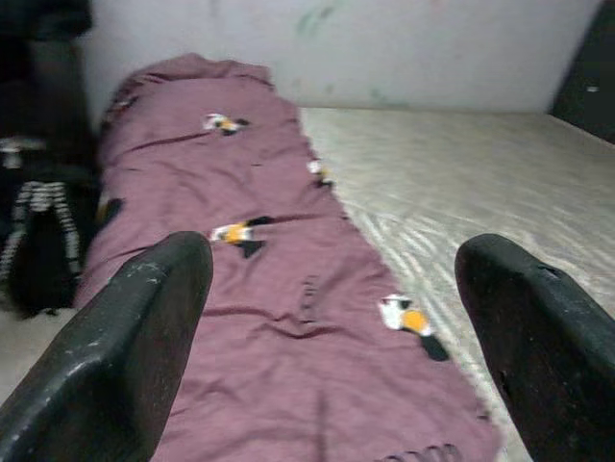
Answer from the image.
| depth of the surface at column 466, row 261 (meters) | 0.10 |
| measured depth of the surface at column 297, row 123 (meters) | 1.10 |
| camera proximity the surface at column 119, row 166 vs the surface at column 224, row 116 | surface at column 119, row 166 |
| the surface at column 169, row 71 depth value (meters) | 1.09 |
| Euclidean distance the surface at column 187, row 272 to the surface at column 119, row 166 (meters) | 0.86 |
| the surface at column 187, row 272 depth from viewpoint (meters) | 0.08 |
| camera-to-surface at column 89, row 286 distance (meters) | 0.59 |
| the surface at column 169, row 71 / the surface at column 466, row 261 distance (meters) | 1.17 |
